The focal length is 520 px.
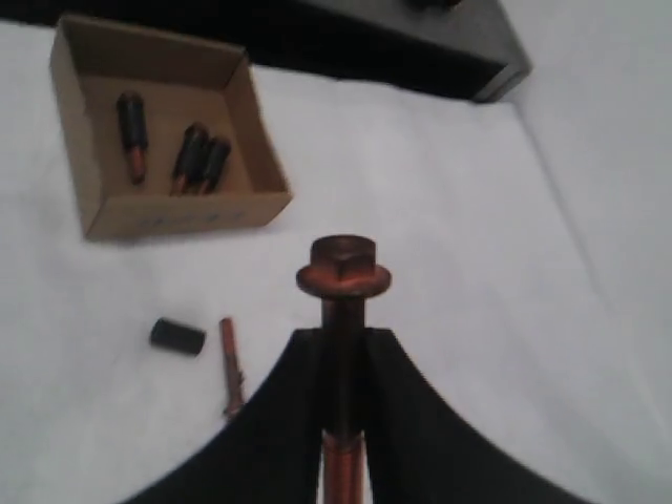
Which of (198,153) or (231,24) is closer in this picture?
(198,153)

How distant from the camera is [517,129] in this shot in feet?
2.478

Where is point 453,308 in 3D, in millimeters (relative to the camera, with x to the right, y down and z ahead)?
(115, 78, 515)

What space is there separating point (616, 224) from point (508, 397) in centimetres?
34.0

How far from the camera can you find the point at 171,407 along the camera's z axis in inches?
12.83

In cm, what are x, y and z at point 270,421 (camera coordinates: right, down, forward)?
(-1.0, 2.9, 7.9)

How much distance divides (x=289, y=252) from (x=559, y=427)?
336 millimetres

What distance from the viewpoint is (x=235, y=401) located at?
1.126 feet

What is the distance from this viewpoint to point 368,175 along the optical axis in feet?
1.725

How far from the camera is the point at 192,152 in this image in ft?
1.294

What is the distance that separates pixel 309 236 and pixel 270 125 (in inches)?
4.41

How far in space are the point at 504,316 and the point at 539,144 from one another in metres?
0.340

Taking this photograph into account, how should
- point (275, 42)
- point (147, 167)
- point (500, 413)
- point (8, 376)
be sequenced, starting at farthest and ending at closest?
point (275, 42)
point (500, 413)
point (147, 167)
point (8, 376)

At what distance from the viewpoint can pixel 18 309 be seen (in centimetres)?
30.1

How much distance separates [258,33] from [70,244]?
30.9 centimetres

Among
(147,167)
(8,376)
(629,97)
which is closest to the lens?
(8,376)

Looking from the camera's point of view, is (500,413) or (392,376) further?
(500,413)

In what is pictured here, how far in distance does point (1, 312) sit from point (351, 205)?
292 millimetres

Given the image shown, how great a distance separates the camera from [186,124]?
0.420 metres

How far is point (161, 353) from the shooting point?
33.7 centimetres

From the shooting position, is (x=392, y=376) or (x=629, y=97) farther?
(x=629, y=97)

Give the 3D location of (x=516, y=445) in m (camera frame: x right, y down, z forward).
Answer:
(0.165, 0.200, 0.483)

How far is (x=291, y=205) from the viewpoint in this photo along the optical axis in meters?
0.451
